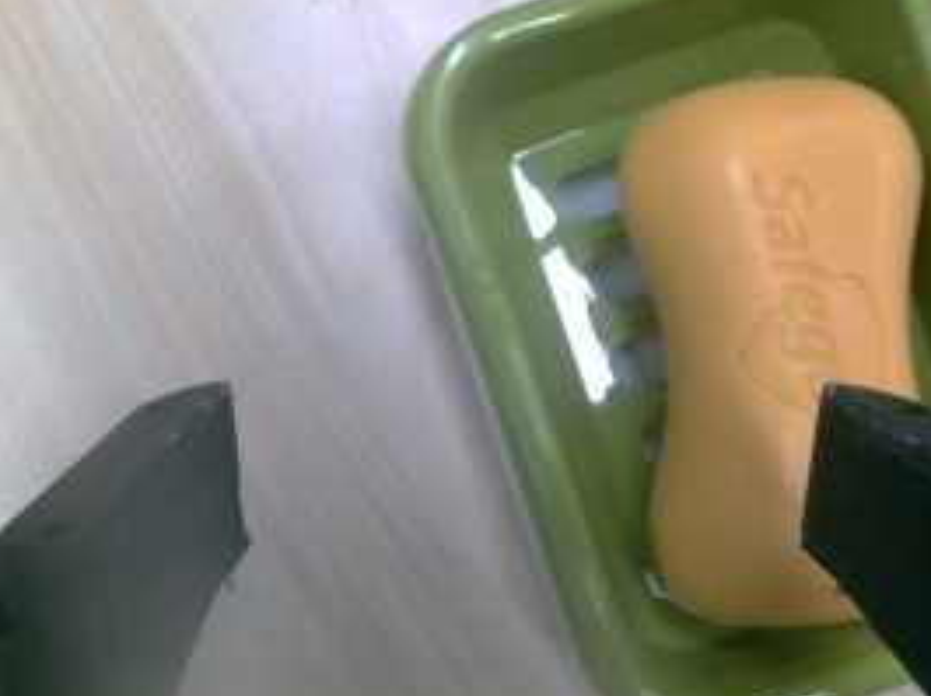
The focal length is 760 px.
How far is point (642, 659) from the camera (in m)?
0.128
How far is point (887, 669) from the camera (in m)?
0.129
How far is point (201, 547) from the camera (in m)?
0.088
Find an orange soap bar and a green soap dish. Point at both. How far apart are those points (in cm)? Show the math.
Orange soap bar: pixel (771, 327), depth ≈ 12.0 cm
Green soap dish: pixel (488, 292), depth ≈ 12.5 cm
Difference in the image plane ≈ 4.5 cm
Depth difference = 12.5 - 12.0 = 0.5 cm
Straight-line distance = √(difference in the image plane² + depth difference²) = √(4.5² + 0.5²) = 4.5 cm
